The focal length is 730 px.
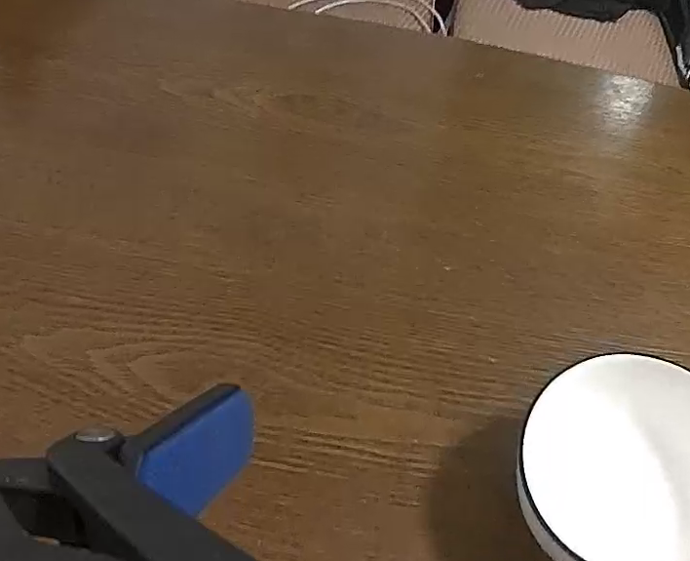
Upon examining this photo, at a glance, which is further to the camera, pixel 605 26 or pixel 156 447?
pixel 605 26

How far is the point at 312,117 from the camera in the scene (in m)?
0.50

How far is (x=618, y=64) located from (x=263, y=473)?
90.7 cm

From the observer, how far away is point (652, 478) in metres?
0.33

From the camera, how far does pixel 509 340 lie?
39.7cm

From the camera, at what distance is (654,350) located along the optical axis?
0.40m

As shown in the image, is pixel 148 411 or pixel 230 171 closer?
pixel 148 411

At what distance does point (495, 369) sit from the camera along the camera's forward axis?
386mm

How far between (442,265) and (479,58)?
219mm

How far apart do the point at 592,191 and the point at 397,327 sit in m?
0.18

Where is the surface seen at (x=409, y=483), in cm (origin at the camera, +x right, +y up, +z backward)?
(2.9, -9.8, -34.4)

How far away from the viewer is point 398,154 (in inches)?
19.03

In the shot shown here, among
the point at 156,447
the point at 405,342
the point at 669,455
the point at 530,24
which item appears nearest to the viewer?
the point at 156,447

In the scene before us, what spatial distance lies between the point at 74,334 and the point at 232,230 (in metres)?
0.11

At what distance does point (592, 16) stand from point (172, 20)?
772mm

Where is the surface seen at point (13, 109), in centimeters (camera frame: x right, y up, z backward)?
(-24.9, 11.7, -48.8)

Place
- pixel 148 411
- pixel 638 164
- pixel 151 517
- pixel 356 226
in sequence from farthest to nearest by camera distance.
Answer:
1. pixel 638 164
2. pixel 356 226
3. pixel 148 411
4. pixel 151 517

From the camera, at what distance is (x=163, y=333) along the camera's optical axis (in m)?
0.39

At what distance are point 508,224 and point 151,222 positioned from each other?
22.1 centimetres

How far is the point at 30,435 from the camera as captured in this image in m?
0.34

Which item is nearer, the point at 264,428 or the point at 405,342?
the point at 264,428

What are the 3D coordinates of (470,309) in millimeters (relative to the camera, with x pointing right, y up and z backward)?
(70, -17, -409)

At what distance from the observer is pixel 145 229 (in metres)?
0.43
